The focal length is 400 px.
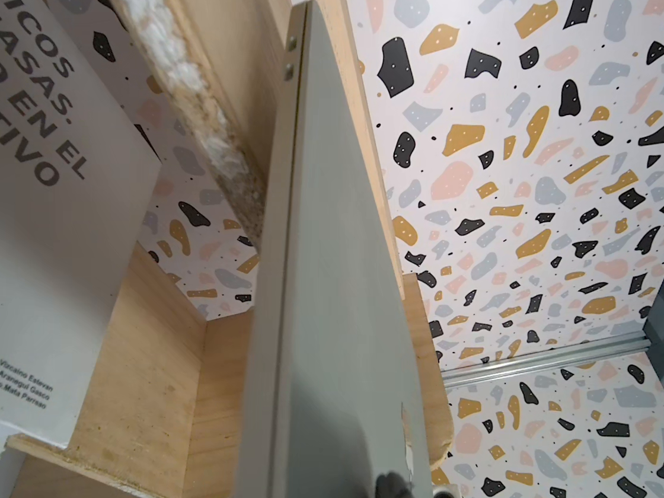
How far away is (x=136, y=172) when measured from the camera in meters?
0.298

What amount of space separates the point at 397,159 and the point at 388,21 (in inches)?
6.11

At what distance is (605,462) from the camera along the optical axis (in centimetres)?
75.0

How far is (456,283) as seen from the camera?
698 millimetres

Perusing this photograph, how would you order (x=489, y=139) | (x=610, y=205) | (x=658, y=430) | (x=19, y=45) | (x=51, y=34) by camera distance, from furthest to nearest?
(x=658, y=430), (x=610, y=205), (x=489, y=139), (x=51, y=34), (x=19, y=45)

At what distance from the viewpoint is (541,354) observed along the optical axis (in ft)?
2.827

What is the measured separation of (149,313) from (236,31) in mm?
328

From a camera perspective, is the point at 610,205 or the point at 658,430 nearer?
the point at 610,205

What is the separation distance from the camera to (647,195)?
1.939 ft

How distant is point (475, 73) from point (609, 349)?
2.245 feet

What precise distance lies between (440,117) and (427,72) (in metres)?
0.057

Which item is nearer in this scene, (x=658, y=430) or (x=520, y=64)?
(x=520, y=64)

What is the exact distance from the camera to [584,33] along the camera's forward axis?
1.431 feet

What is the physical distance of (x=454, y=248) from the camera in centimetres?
64.1

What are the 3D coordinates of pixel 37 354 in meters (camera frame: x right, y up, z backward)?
(-0.138, -0.047, -0.185)

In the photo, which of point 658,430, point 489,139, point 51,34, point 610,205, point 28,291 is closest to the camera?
point 28,291

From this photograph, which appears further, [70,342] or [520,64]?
[520,64]

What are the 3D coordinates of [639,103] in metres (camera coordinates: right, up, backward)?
(0.372, 0.164, -0.493)

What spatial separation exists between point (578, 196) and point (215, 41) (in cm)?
61.8

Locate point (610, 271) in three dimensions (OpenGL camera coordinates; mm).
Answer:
(489, -38, -702)

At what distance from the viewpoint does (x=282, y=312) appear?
67 mm

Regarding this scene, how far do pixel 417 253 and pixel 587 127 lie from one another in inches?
10.65

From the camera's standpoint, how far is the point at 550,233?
2.067 feet
